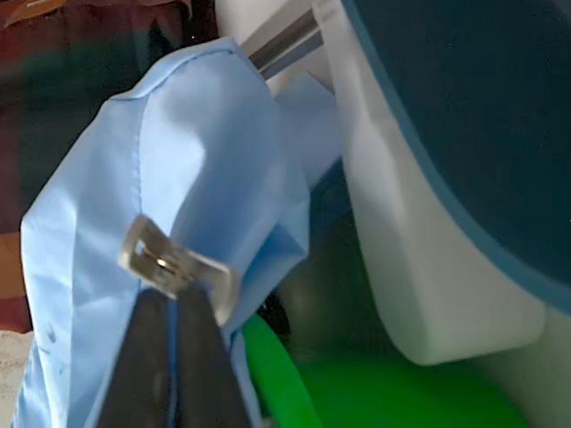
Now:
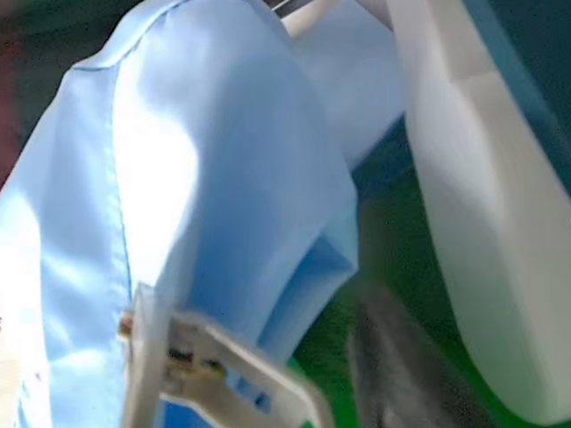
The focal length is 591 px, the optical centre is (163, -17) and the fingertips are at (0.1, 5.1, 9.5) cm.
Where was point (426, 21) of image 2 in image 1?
[356, 84]
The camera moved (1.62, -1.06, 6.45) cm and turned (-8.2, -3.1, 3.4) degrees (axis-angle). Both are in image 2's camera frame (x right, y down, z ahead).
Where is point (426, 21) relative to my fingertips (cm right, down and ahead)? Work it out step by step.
Match in image 1: (356, 84)
Lens distortion: small, but non-square pixels can throw off triangulation
Estimated depth ≈ 14.6 cm
Right of the camera = (x − centre x) × depth / focal length = (426 − 163) × 14.6 / 591 = 6.5 cm
Down from the camera = (y − centre y) × depth / focal length = (21 − (-17)) × 14.6 / 591 = 0.9 cm
From the fingertips = (right, down, depth) − fingertips = (6.5, 0.9, 14.6) − (0.1, 5.1, 9.5) = (6.4, -4.2, 5.1) cm
Between the fingers? no
